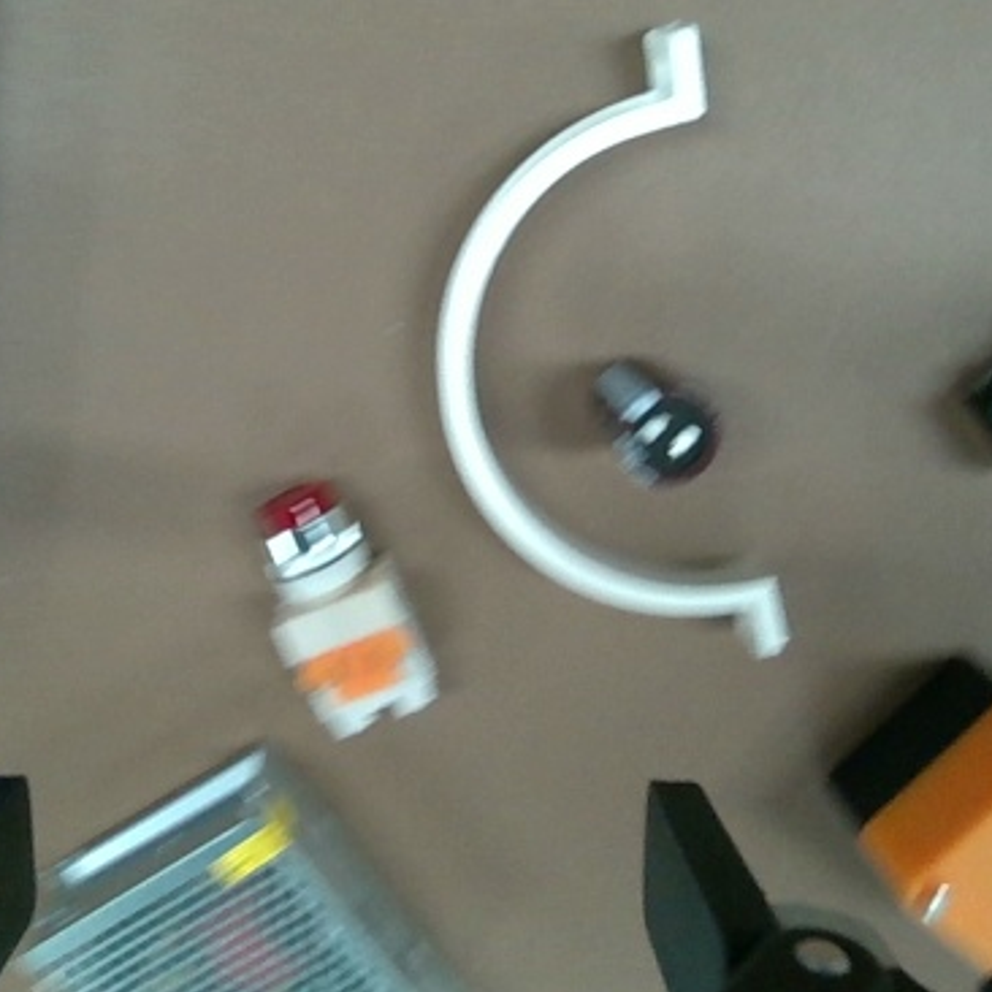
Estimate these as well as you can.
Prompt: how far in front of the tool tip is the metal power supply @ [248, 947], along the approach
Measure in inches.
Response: 7.0

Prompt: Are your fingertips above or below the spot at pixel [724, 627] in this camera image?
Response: below

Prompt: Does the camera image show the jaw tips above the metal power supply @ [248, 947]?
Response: yes

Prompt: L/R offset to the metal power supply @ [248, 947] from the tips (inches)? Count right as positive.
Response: -1.7

